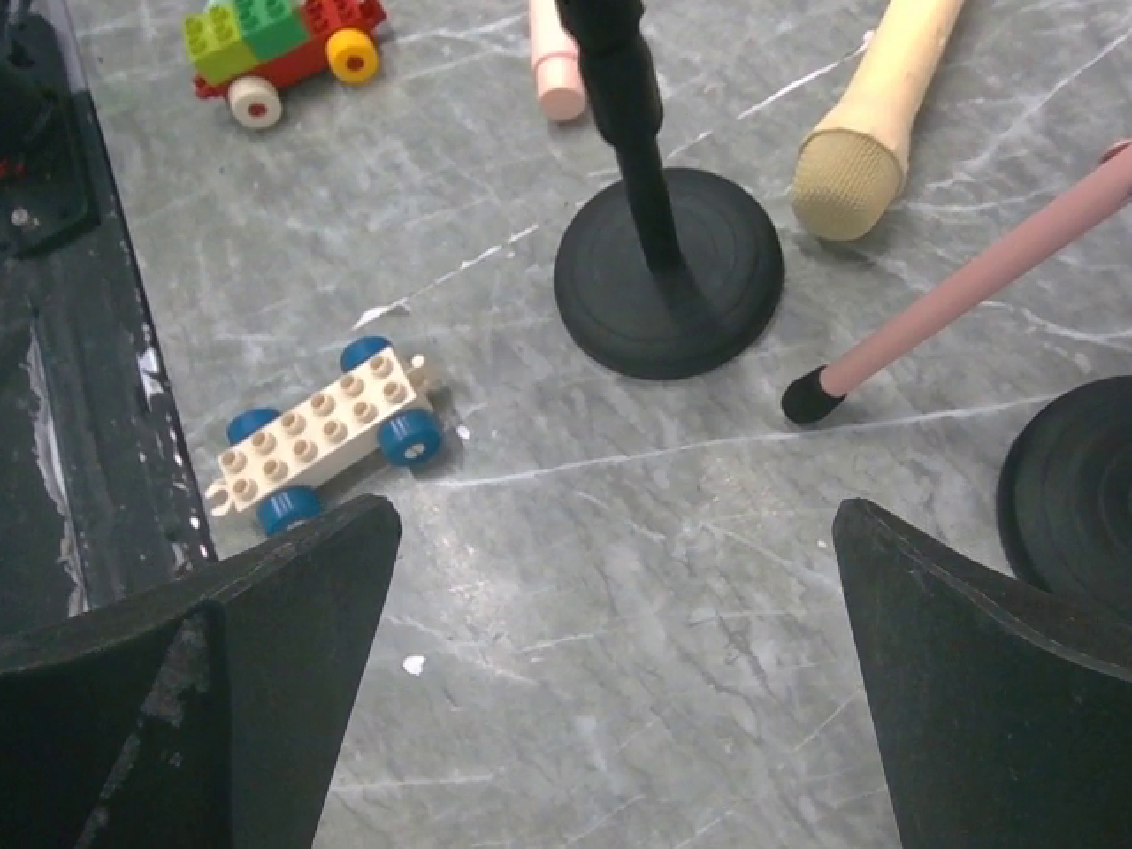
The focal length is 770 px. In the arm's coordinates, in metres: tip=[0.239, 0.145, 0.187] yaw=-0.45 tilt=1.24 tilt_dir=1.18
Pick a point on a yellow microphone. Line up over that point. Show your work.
Yellow microphone: pixel (856, 149)
Spot straight below the gripper: (703, 622)
Offset right in the image ≈ 0.076 m
Offset up in the image ≈ 0.191 m
Image right, in the arm's axes = (cos(yaw), sin(yaw)) = (cos(-0.45), sin(-0.45)) = (0.900, -0.435)
Image up, in the arm's axes = (-sin(yaw), cos(yaw)) = (0.435, 0.900)
Move = offset right · image right + offset up · image up = 0.076 · (0.900, -0.435) + 0.191 · (0.435, 0.900) = (0.151, 0.139) m
New position = tip + move = (0.239, 0.145) + (0.151, 0.139) = (0.390, 0.284) m
Length of the move = √(0.151² + 0.139²) = 0.205 m
Lined up already (within 0.02 m)? 0.205 ≥ 0.02, so no
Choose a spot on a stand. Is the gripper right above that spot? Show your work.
Stand: pixel (669, 282)
Spot straight below the gripper: (703, 622)
Offset right in the image ≈ -0.011 m
Offset up in the image ≈ 0.151 m
Image right, in the arm's axes = (cos(yaw), sin(yaw)) = (cos(-0.45), sin(-0.45)) = (0.900, -0.435)
Image up, in the arm's axes = (-sin(yaw), cos(yaw)) = (0.435, 0.900)
Move = offset right · image right + offset up · image up = -0.011 · (0.900, -0.435) + 0.151 · (0.435, 0.900) = (0.056, 0.141) m
New position = tip + move = (0.239, 0.145) + (0.056, 0.141) = (0.295, 0.286) m
Length of the move = √(0.056² + 0.141²) = 0.152 m
Lined up (within 0.02 m)? 0.152 ≥ 0.02, so no
